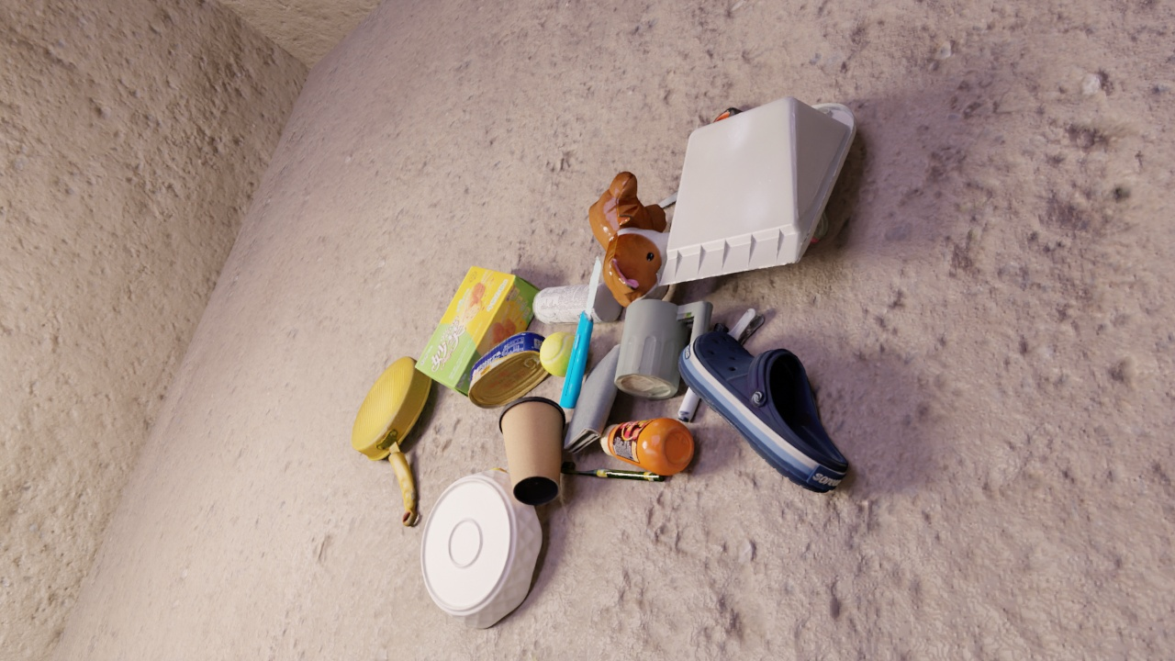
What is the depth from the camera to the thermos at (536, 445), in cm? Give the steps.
Edge pixels: (532, 396), (532, 506)
True span parallel to the image plane: about 14.5 cm
Apparent span = 506 - 396 = 110 px
Focal length: about 840 px
Depth = focal length * true span / apparent span = 840 * 14.5 / 110 = 110.7 cm
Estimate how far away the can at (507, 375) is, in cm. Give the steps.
Edge pixels: (467, 396), (544, 339)
True span parallel to the image plane: about 14.5 cm
Apparent span = sqrt((544 - 467)^2 + (396 - 339)^2) = 96 px
Depth = focal length * true span / apparent span = 840 * 14.5 / 96 = 126.9 cm
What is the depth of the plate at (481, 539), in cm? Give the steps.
Edge pixels: (485, 470), (484, 628)
True span parallel to the image plane: about 21.0 cm
Apparent span = sqrt((485 - 484)^2 + (628 - 470)^2) = 158 px
Depth = focal length * true span / apparent span = 840 * 21.0 / 158 = 111.6 cm
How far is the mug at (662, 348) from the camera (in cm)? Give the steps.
Edge pixels: (661, 300), (661, 399)
True span parallel to the image plane: about 12.4 cm
Apparent span = 399 - 300 = 99 px
Depth = focal length * true span / apparent span = 840 * 12.4 / 99 = 105.2 cm
